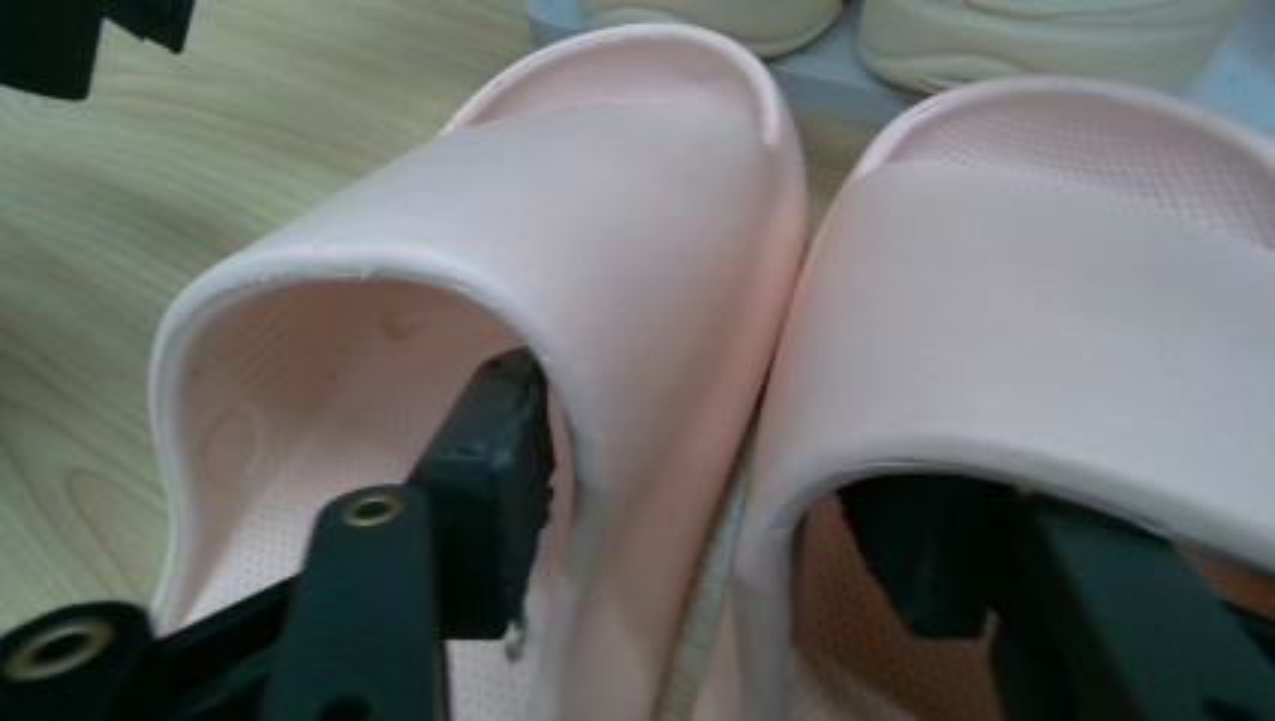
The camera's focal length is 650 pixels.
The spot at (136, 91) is 0.0 cm above the work surface.
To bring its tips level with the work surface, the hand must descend 3.9 cm.
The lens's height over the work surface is 14.0 cm.
